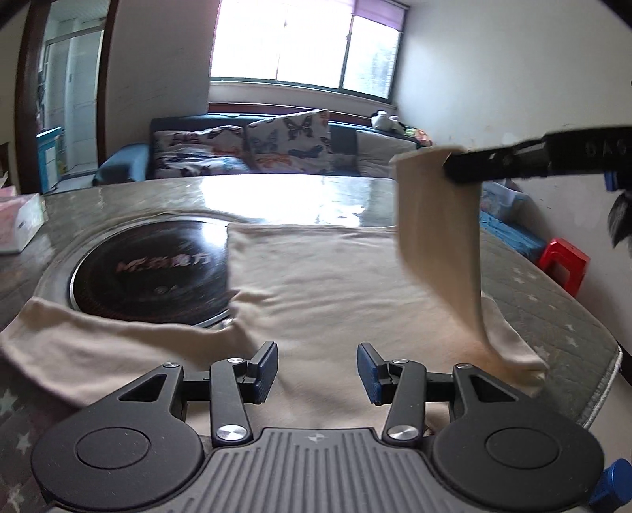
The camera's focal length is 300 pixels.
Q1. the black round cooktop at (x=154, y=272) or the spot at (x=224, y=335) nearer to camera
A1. spot at (x=224, y=335)

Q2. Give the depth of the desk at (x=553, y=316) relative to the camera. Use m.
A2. 0.320

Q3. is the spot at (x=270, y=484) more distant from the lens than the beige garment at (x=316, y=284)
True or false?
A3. False

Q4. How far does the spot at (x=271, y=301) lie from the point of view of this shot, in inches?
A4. 10.4

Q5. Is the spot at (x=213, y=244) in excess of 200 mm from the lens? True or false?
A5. True

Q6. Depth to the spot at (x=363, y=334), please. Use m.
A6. 0.243

